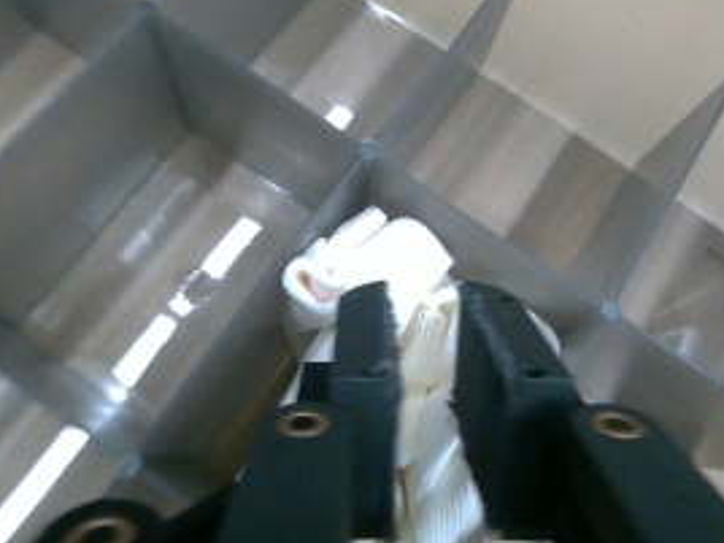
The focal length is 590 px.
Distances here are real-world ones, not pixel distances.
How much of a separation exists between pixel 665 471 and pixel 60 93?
12.9 centimetres

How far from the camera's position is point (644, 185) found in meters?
0.155

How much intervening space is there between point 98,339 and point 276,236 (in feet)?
0.182

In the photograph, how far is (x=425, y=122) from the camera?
6.26 inches

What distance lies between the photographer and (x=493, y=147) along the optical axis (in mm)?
182

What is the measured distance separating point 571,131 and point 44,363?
0.542 feet

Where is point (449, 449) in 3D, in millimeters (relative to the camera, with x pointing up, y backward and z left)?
(-30, -97, -15)

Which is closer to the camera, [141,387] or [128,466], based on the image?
[128,466]

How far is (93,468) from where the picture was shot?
148 mm

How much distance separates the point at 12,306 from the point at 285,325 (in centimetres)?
7.2

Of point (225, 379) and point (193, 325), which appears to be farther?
point (193, 325)

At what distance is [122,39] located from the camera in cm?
13.0

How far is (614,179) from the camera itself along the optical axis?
18.2 cm

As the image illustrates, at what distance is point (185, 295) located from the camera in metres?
0.163

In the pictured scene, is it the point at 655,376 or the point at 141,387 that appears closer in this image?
the point at 655,376

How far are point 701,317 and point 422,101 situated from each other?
0.106 metres

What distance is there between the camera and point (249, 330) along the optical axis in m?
0.114

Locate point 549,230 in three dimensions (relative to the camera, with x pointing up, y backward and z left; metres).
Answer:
(0.012, -0.176, -0.056)

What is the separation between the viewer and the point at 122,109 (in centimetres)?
14.4

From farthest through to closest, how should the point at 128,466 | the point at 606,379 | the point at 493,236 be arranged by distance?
1. the point at 606,379
2. the point at 493,236
3. the point at 128,466

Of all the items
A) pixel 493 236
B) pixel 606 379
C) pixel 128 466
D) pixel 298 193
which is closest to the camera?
pixel 128 466

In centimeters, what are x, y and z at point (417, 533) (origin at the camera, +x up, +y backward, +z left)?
(-4.1, -9.1, -0.9)

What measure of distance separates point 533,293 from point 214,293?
0.086 m
